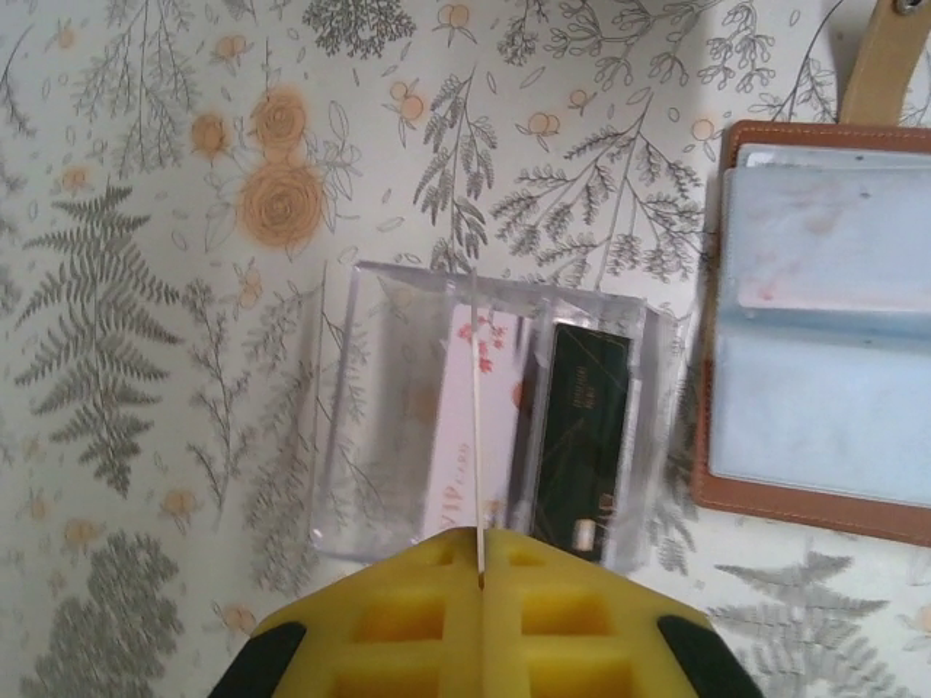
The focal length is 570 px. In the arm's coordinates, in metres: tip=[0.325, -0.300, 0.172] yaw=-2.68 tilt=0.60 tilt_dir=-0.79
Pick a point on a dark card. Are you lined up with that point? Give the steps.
Dark card: at (589, 381)
Spot straight below the gripper: (544, 481)
Error right in the picture ≈ 0.016 m
Error up in the picture ≈ 0.035 m
Picture right, in the arm's axes = (cos(yaw), sin(yaw)) = (cos(-2.68), sin(-2.68)) = (-0.895, -0.445)
Picture up, in the arm's axes = (-sin(yaw), cos(yaw)) = (0.445, -0.895)
Move = error right × picture right + error up × picture up = 0.016 × (-0.895, -0.445) + 0.035 × (0.445, -0.895) = (0.001, -0.038) m
New position = tip + move = (0.325, -0.300) + (0.001, -0.038) = (0.326, -0.338) m
Distance to move = √(0.001² + (-0.038)²) = 0.038 m
Lined up (within 0.02 m)? 0.038 ≥ 0.02, so no
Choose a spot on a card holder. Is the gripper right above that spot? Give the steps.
Card holder: at (896, 35)
Spot straight below the gripper: (544, 481)
Error right in the picture ≈ 0.137 m
Error up in the picture ≈ 0.164 m
Picture right, in the arm's axes = (cos(yaw), sin(yaw)) = (cos(-2.68), sin(-2.68)) = (-0.895, -0.445)
Picture up, in the arm's axes = (-sin(yaw), cos(yaw)) = (0.445, -0.895)
Move = error right × picture right + error up × picture up = 0.137 × (-0.895, -0.445) + 0.164 × (0.445, -0.895) = (-0.050, -0.208) m
New position = tip + move = (0.325, -0.300) + (-0.050, -0.208) = (0.275, -0.508) m
Distance to move = √((-0.050)² + (-0.208)²) = 0.214 m
Lined up (within 0.02 m)? 0.214 ≥ 0.02, so no
